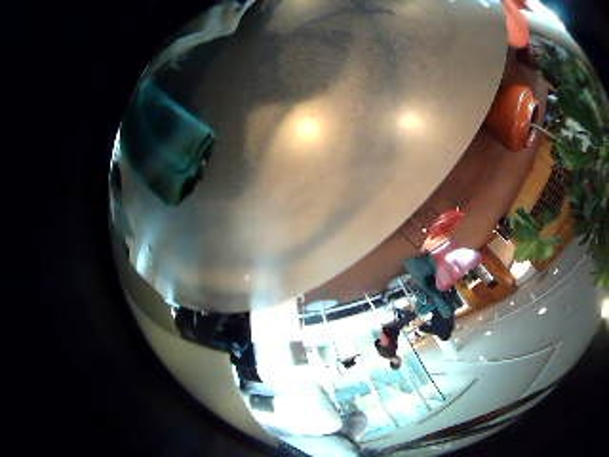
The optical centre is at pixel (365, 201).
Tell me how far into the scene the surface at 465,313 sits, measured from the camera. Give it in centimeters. Roughly 395.2 cm.
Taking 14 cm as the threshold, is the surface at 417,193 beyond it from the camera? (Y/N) N
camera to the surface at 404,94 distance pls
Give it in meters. 0.061 m from the camera.
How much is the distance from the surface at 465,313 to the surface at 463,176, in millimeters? I'd say 6111 mm.
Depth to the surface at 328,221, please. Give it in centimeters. Its depth is about 9.2 cm.
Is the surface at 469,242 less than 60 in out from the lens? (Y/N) N
